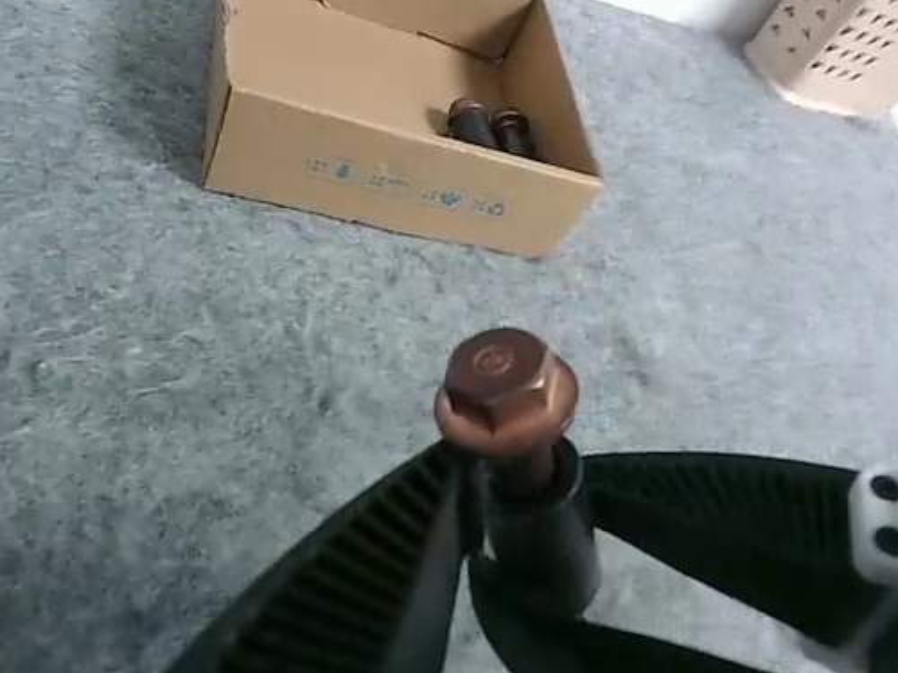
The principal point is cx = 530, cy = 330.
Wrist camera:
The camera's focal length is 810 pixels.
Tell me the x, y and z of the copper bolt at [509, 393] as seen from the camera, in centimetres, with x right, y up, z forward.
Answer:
-0.3, -0.9, 10.8
